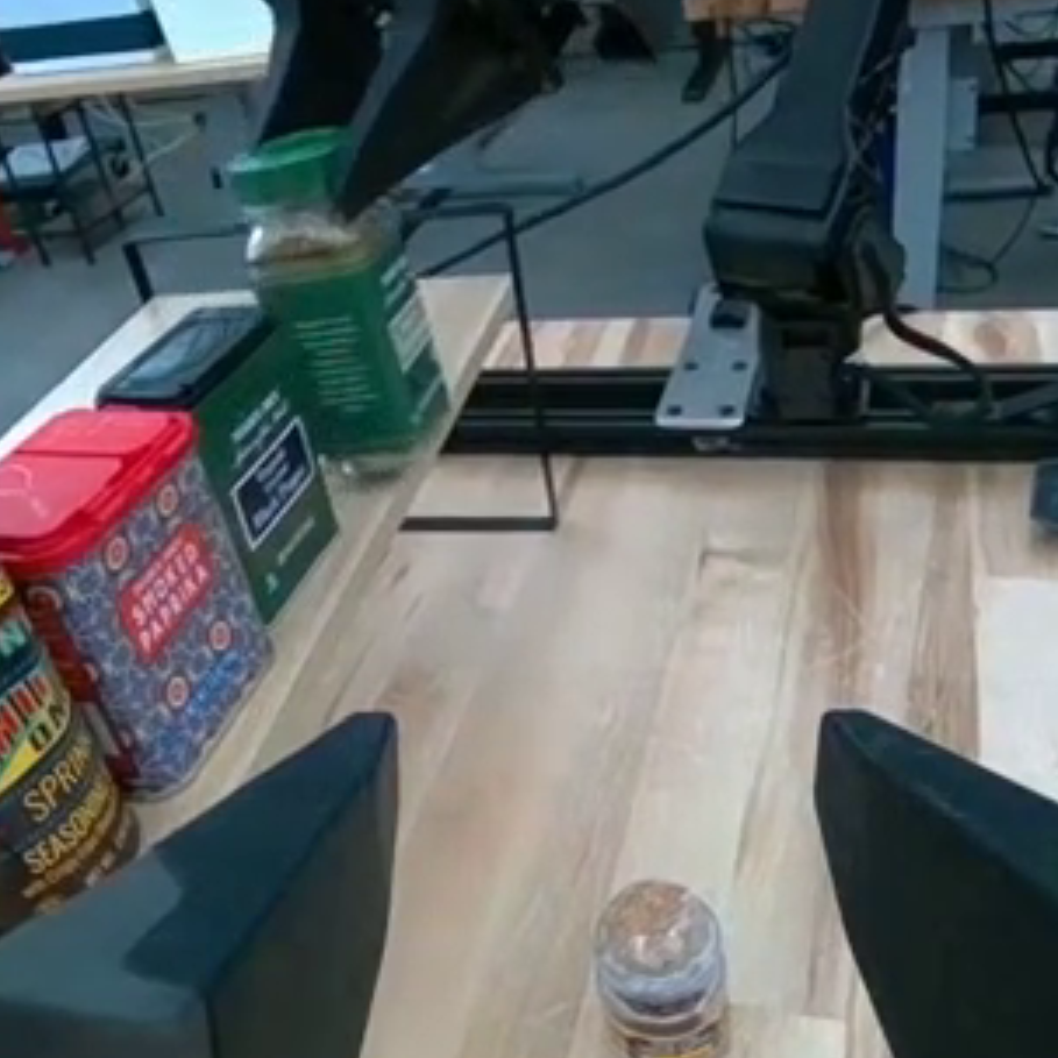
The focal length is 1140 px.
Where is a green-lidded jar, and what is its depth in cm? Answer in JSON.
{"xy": [329, 274], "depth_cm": 34.9}
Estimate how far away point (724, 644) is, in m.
0.534
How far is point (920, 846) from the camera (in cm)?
8.5
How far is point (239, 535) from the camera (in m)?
0.324
